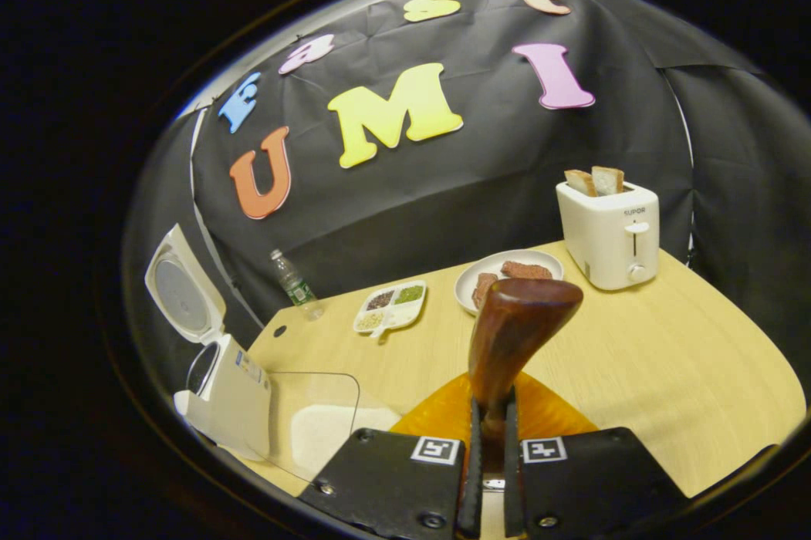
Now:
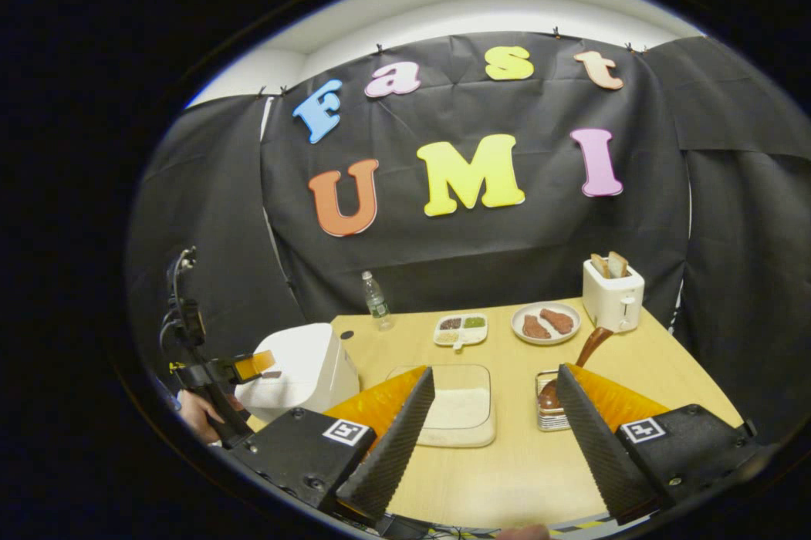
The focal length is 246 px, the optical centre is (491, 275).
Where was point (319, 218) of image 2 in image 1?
[241, 204]
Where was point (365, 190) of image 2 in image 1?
[278, 160]
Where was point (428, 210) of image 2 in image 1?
[344, 162]
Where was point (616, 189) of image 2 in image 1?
[586, 100]
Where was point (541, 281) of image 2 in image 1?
[505, 225]
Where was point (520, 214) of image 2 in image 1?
[460, 141]
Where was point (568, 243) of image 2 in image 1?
[534, 169]
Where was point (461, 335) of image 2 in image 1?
[388, 315]
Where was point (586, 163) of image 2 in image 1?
[539, 76]
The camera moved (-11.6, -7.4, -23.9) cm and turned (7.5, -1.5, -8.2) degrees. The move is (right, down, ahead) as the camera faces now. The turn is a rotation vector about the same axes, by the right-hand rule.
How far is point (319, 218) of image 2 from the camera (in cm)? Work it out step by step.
Same point in image 1: (241, 204)
Lens distortion: too large to triangulate
Depth by eye ≈ 75.7 cm
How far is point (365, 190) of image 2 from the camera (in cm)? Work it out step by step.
Same point in image 1: (278, 160)
Lens distortion: too large to triangulate
Depth by eye ≈ 75.1 cm
